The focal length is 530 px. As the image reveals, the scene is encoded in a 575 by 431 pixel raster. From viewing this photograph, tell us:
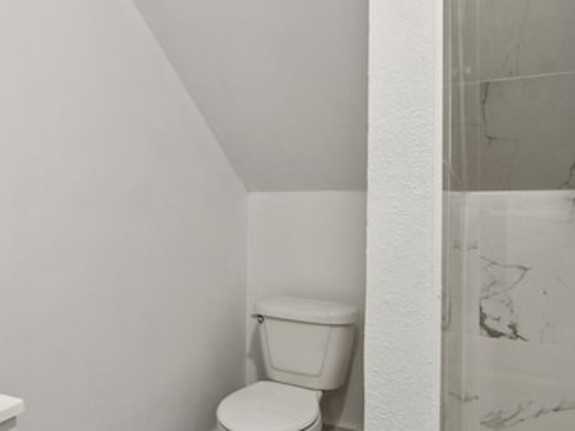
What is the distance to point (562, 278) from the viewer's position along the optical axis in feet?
6.29

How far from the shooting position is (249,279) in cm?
251

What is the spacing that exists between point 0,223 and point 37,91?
14.6 inches

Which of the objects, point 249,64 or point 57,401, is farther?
point 249,64

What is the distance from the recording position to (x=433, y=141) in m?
0.88

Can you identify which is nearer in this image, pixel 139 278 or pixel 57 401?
pixel 57 401

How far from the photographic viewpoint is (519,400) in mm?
1970

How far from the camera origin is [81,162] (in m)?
1.51

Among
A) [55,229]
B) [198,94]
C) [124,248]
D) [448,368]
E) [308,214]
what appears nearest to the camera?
[448,368]

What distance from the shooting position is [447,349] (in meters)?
1.09

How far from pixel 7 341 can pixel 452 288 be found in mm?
1081

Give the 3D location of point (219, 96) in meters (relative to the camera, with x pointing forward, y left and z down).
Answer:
(2.03, 0.27, -0.47)

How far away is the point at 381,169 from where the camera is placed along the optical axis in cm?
92

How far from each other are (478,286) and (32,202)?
60.5 inches

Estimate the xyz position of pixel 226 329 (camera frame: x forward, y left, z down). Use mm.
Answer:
(2326, 275, 504)

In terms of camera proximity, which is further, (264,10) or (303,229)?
(303,229)

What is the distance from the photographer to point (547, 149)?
5.84 feet

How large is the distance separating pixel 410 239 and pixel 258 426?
111 centimetres

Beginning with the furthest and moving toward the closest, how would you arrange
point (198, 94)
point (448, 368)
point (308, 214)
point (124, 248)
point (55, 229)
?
point (308, 214) > point (198, 94) > point (124, 248) > point (55, 229) > point (448, 368)

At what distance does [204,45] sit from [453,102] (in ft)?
3.36

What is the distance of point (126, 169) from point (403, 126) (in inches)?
42.3

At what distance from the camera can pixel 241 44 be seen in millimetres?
1834

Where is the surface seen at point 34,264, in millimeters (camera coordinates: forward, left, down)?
(1366, 682, 132)
